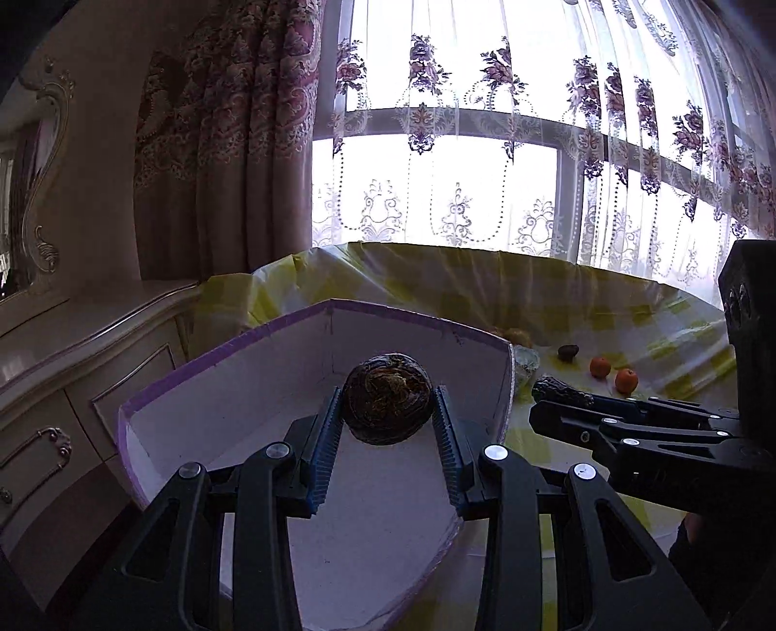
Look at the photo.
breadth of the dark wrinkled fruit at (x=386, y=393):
0.035 meters
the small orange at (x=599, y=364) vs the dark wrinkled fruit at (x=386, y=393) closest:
The dark wrinkled fruit
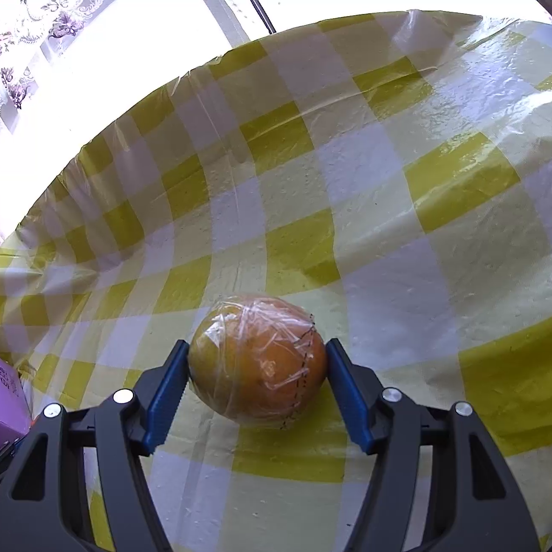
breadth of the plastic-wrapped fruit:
0.058 meters
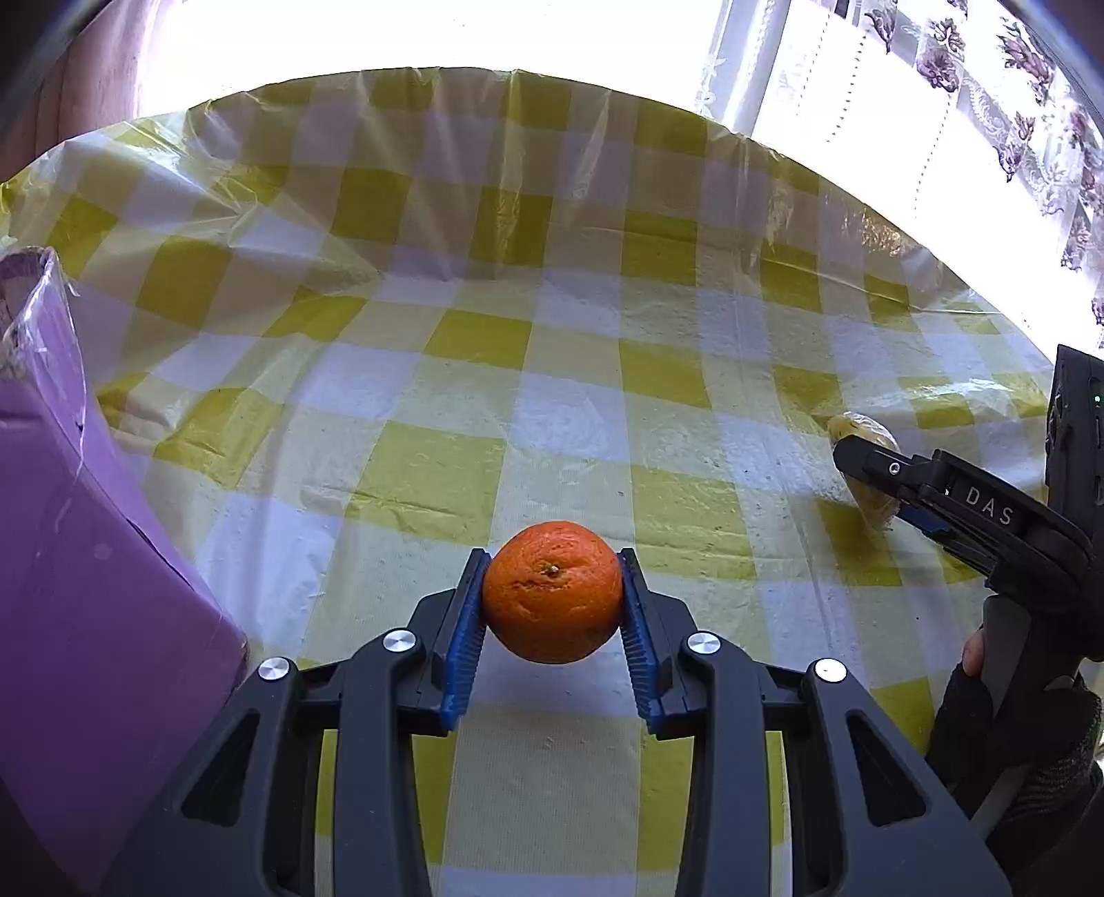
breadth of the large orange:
0.033 meters
